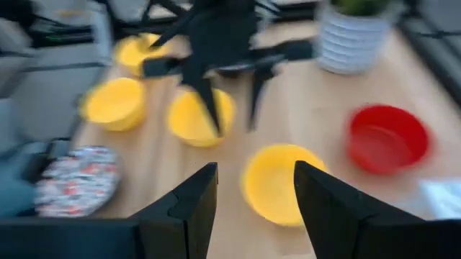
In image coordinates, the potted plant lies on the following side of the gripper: right.
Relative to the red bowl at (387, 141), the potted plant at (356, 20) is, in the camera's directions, 4.7cm to the left, 20.7cm up and 1.0cm forward.
